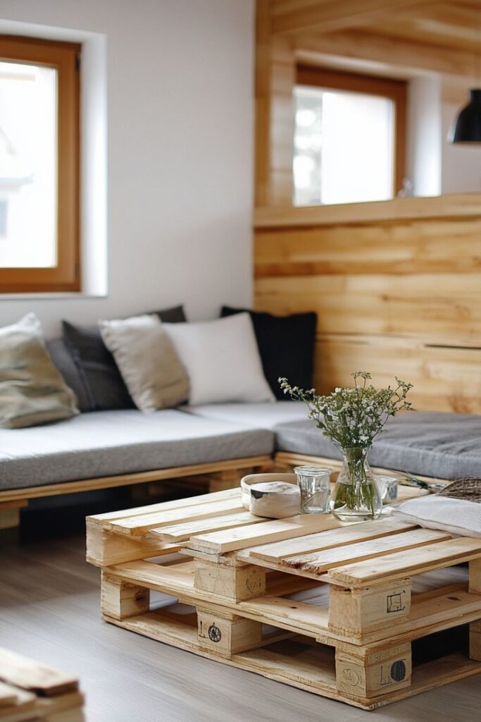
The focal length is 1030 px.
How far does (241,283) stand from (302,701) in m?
3.17

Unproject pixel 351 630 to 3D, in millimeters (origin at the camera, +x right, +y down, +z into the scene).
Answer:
(259, 631, 2402)

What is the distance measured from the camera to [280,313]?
17.3ft

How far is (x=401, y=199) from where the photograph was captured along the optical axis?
15.2ft

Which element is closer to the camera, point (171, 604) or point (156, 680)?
point (156, 680)

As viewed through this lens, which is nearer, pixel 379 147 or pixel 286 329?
pixel 286 329

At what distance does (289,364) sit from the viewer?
4871mm

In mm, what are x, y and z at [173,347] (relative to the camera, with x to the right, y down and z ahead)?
(-303, -59, 4648)

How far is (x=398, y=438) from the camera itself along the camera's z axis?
3.76m

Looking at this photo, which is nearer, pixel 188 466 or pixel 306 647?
pixel 306 647

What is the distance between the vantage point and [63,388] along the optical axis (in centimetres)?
421

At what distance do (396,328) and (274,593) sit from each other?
6.84ft

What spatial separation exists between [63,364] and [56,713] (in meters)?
2.86

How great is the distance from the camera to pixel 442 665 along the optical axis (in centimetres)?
266

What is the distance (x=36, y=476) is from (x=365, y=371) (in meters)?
1.92

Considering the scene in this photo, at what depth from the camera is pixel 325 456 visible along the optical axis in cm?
394

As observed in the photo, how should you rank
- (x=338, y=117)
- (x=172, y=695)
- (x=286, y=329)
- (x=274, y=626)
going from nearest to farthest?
(x=172, y=695), (x=274, y=626), (x=286, y=329), (x=338, y=117)

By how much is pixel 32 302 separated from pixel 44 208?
0.56 meters

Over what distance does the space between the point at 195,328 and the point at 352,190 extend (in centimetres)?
201

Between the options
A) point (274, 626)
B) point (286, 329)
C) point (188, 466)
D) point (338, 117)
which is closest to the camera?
point (274, 626)

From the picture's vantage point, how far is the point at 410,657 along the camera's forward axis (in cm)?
256

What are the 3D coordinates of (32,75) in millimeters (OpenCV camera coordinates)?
(-981, -1344, 4824)

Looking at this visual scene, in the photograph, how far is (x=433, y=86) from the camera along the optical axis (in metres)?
6.38
